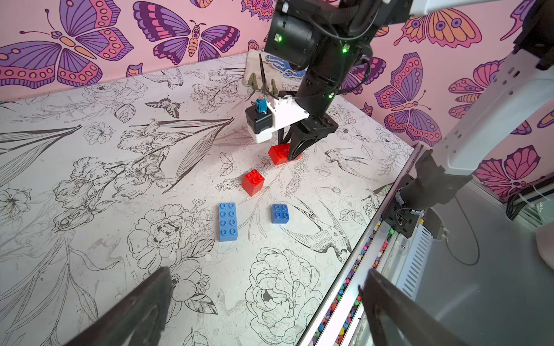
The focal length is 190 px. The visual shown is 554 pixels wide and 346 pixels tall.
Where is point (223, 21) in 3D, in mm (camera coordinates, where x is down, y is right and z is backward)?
(-492, -159, -690)

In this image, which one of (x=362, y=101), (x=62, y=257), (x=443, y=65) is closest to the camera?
(x=62, y=257)

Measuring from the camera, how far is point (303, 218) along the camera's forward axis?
0.417 metres

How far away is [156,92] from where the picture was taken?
1.769 feet

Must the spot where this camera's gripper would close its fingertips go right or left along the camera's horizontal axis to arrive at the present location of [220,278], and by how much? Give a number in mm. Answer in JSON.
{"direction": "left", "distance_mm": 80}

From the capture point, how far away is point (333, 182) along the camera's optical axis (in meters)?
0.495

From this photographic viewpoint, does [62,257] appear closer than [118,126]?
Yes

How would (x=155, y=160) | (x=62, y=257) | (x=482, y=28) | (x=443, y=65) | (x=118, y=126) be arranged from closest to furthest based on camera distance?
(x=62, y=257), (x=155, y=160), (x=118, y=126), (x=482, y=28), (x=443, y=65)

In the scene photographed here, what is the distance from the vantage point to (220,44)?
73.3 cm

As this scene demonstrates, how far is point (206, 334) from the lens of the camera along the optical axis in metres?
0.276

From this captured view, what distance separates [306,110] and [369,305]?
0.263m

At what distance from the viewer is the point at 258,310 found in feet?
1.001

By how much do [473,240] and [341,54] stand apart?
1.867 feet

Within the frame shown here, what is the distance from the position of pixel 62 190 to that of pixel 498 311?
2.836ft

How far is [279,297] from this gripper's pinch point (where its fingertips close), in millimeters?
272

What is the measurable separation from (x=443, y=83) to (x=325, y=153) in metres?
0.416

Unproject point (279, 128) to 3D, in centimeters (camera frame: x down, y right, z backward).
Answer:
(-5.7, 1.6, -29.3)

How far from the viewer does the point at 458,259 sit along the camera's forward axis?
0.444m

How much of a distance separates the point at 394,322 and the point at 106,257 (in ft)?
1.245

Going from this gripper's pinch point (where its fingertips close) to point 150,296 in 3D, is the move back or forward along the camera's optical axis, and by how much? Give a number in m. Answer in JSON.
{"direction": "back", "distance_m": 0.019}

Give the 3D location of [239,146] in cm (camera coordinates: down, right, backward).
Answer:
(-5.3, -7.4, -49.5)

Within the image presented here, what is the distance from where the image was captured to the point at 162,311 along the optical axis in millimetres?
86

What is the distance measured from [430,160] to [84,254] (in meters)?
0.646

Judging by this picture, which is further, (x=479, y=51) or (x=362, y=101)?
(x=362, y=101)

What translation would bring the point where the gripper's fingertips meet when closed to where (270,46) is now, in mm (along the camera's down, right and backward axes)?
(-203, 3, -163)

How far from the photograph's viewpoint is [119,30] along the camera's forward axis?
503 mm
